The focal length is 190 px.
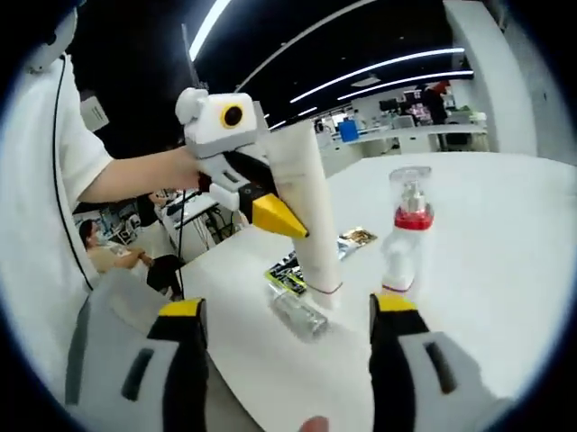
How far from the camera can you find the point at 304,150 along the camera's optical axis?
128mm

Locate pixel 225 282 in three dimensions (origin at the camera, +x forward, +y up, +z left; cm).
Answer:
(37.7, -14.6, 13.2)

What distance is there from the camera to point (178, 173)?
0.223 m

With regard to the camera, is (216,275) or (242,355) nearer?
(242,355)

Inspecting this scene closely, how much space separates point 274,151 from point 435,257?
28.1 cm

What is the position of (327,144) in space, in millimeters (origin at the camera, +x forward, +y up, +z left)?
(2970, 1183, -681)

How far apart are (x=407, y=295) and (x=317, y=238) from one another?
10.0 centimetres

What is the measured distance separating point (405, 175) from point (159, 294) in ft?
1.426

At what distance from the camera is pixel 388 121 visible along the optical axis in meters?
4.094

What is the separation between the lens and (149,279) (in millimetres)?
1078

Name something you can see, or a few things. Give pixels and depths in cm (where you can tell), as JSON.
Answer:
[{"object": "small clear bottle", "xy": [297, 313]}, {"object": "white tabletop", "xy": [505, 243]}, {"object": "red collar", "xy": [414, 220], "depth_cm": 13.6}]

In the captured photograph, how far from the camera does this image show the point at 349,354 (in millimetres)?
158

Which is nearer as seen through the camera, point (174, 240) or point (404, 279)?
point (404, 279)

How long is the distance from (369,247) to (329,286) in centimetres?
19.2

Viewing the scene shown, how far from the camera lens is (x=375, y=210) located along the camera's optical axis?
0.444 m

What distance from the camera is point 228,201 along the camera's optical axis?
164mm

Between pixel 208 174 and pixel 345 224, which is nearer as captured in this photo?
pixel 208 174

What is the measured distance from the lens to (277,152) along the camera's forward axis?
14.7cm
